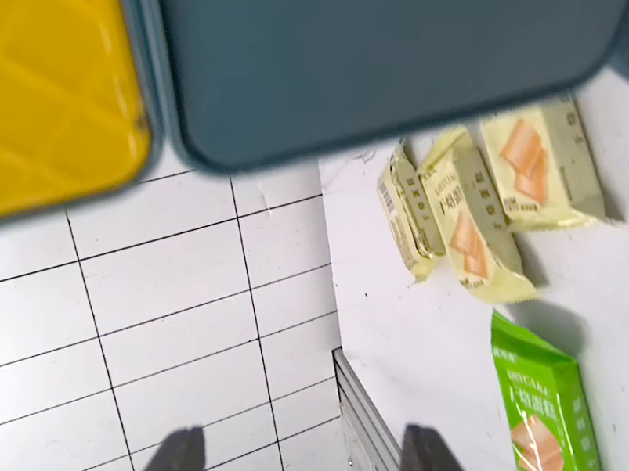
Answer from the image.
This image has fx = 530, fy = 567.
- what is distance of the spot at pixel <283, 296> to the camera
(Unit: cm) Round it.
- 64 centimetres
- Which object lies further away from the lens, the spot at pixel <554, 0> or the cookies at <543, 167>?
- The cookies at <543, 167>
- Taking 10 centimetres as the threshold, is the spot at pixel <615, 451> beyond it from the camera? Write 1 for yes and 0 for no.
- 1
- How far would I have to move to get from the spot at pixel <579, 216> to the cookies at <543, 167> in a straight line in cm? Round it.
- 2 centimetres
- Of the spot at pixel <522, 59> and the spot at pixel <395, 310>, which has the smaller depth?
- The spot at pixel <522, 59>
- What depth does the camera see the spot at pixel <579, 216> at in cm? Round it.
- 20 centimetres
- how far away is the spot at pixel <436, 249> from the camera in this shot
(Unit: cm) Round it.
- 32 centimetres
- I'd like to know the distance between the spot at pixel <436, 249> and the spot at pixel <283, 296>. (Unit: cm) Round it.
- 34 centimetres
